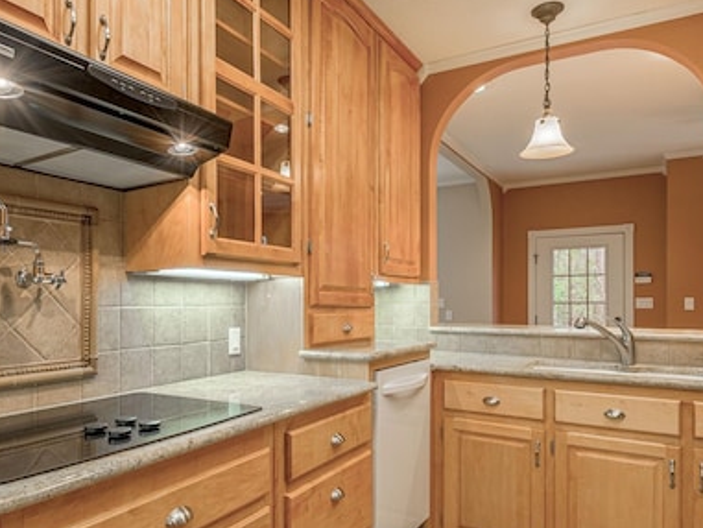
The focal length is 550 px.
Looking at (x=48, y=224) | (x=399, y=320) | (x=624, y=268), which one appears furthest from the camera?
(x=624, y=268)

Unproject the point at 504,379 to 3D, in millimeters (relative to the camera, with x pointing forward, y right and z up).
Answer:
(2487, 676, -521)

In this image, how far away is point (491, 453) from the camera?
8.18 ft

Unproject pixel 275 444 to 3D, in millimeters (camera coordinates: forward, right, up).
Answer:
(1482, -213, -502)

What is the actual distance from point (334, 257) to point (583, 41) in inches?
70.3

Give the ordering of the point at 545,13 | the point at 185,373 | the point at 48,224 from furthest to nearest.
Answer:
the point at 545,13
the point at 185,373
the point at 48,224

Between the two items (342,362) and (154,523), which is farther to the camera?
(342,362)

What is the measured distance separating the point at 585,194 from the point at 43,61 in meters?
6.15

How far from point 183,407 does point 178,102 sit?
0.82 meters

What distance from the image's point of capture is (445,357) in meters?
2.92

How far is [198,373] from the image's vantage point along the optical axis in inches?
78.0

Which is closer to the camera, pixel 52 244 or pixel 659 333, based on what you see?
pixel 52 244

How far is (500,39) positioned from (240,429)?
252cm

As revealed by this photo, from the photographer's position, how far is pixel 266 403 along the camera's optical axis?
1577mm

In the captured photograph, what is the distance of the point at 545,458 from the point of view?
239cm

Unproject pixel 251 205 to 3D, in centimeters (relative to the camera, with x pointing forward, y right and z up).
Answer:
(185, -34, 19)

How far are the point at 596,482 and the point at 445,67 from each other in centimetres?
227

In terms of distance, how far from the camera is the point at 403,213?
2949 millimetres

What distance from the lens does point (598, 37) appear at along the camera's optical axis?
2.91m

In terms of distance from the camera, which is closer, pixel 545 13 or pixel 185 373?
pixel 185 373

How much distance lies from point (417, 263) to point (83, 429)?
219 cm

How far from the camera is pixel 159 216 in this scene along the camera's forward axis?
65.1 inches

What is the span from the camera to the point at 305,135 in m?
2.13
